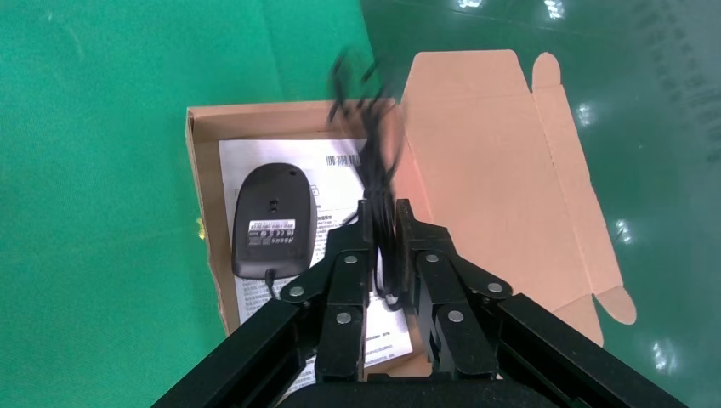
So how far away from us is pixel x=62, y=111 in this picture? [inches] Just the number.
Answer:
10.1
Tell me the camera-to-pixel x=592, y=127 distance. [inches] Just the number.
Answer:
18.1
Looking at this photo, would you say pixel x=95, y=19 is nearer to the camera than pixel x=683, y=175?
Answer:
Yes
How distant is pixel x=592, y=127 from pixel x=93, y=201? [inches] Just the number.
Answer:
20.6
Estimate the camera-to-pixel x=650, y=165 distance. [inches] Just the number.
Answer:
19.4
